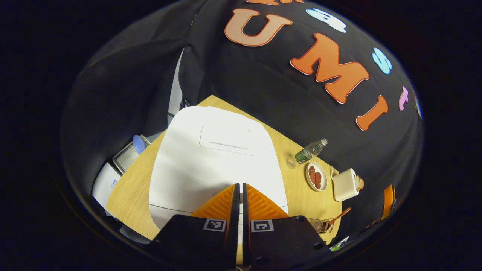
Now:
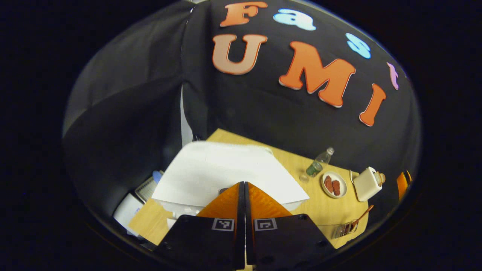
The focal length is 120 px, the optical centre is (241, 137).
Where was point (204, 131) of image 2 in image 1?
[195, 95]
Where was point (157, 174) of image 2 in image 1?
[139, 140]
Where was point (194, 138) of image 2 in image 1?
[183, 102]
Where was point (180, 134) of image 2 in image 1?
[169, 97]
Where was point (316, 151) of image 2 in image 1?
[304, 138]
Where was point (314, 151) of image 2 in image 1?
[304, 138]
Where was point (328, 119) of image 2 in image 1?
[327, 111]
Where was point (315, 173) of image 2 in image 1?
[303, 161]
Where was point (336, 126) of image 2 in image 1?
[333, 120]
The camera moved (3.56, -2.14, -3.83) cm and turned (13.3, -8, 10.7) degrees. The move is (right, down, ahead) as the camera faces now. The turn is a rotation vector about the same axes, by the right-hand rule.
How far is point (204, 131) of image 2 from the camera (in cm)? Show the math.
Match in image 1: (195, 95)
Lens distortion: too large to triangulate
Depth by eye ≈ 104.0 cm
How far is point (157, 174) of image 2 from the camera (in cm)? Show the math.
Match in image 1: (139, 140)
Lens distortion: too large to triangulate
Depth by eye ≈ 82.7 cm
